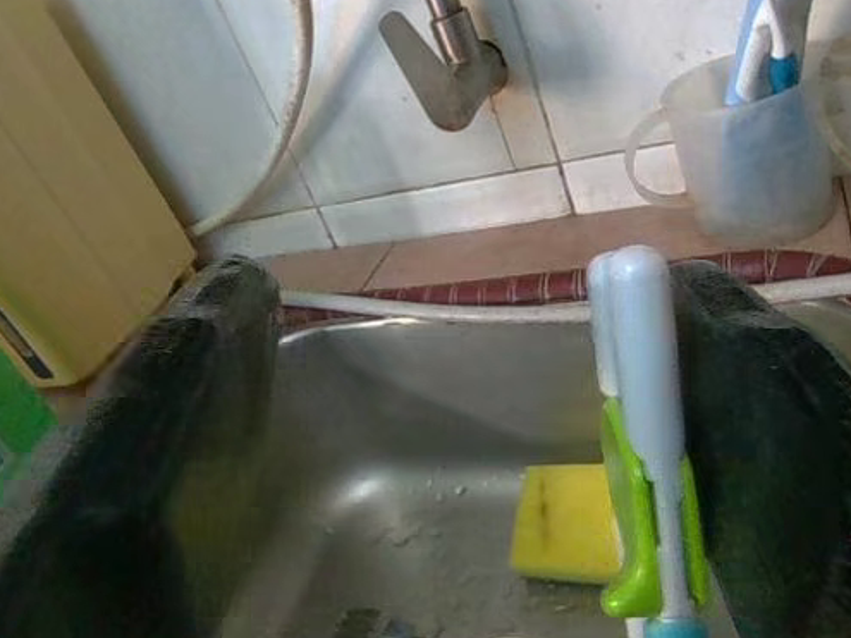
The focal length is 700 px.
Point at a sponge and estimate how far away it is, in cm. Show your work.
Location: (566, 530)
Edges: (565, 465), (565, 580)
Span in the image = 580 - 465 = 115 px
True span ≈ 6.7 cm
Distance from the camera = focal length · true span / span in the image = 700 · 6.7 / 115 = 40.8 cm
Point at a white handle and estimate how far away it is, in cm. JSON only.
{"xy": [669, 200], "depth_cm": 40.5}
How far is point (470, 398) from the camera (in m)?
0.443
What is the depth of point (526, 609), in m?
0.404
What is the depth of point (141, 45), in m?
0.503
